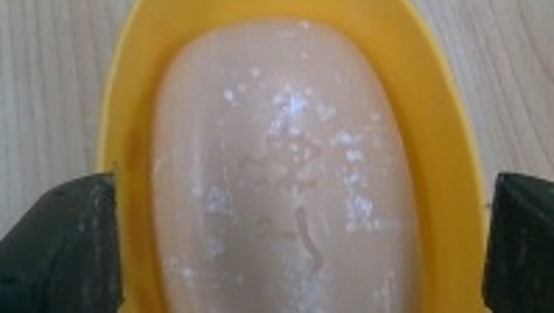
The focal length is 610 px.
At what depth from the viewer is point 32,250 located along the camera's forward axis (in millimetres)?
71

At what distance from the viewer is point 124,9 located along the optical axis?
0.621ft

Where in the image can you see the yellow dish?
[295, 213]

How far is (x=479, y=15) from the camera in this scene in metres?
0.19

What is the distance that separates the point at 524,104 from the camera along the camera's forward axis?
0.18 m

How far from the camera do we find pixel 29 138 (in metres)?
0.18

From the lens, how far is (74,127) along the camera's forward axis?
181mm

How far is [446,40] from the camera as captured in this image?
188 mm
